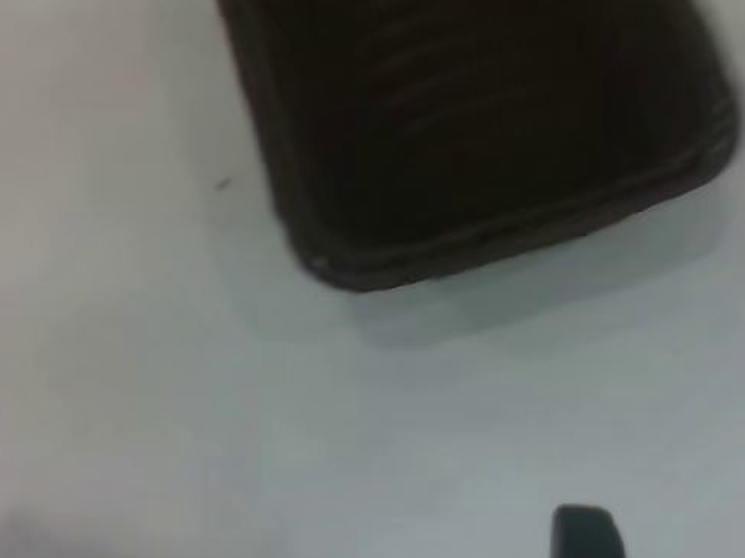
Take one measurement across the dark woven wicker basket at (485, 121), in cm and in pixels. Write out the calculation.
Actual size ≈ 18.2 cm
Edge pixels: (259, 141), (701, 14)
Apparent size = √((701 - 259)² + (141 - 14)²) = 460 px
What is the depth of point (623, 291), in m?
0.44
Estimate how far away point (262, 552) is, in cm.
43.9
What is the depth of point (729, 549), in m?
0.40
